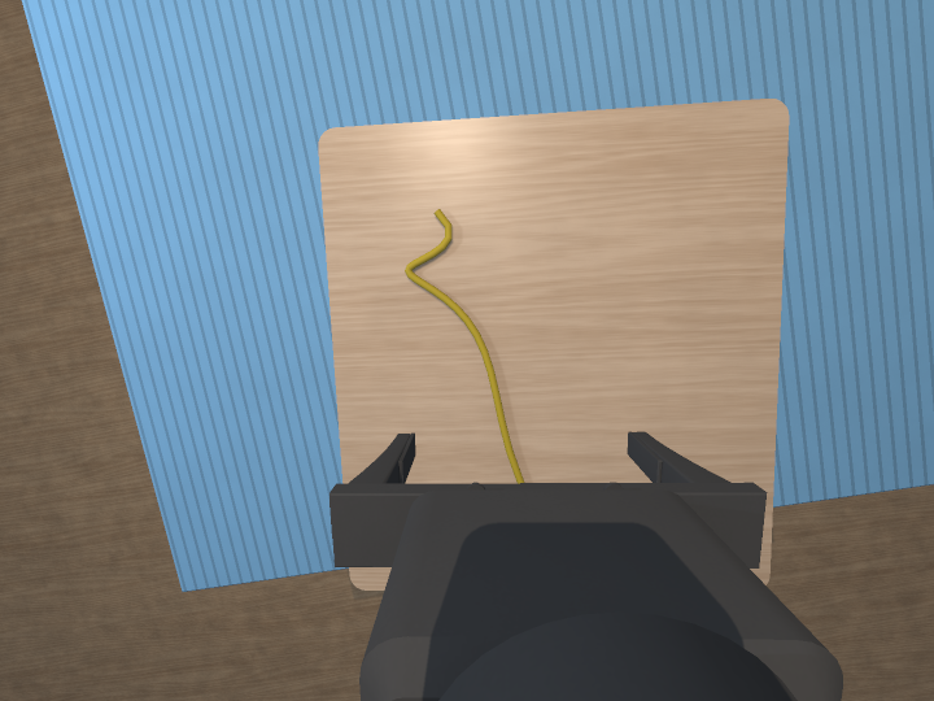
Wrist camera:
1. How far are you from the spot at pixel (553, 253)? Measure from the fingertips. Answer in metres.
0.236
2. Question for the scene: gripper goes 0.12 m ahead in its facing direction — is the spot at pixel (786, 458) still beyond it? Yes or no?
Yes
3. Where do I need to move, side to side and up and down, to be pointing at the spot at pixel (659, 148)? Answer in metres.
right: 0.134, up: 0.175
4. Lining up with the spot at pixel (786, 458) — what's the left/right and up/down move for the gripper? Answer in metres.
right: 0.258, down: 0.091
